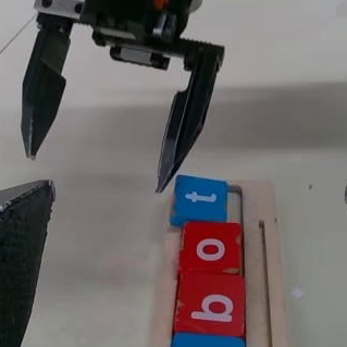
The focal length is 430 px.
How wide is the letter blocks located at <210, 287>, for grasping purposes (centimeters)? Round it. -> 3 centimeters
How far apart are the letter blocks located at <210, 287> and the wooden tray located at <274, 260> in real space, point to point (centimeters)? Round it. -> 4 centimeters
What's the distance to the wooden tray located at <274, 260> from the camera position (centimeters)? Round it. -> 22 centimeters
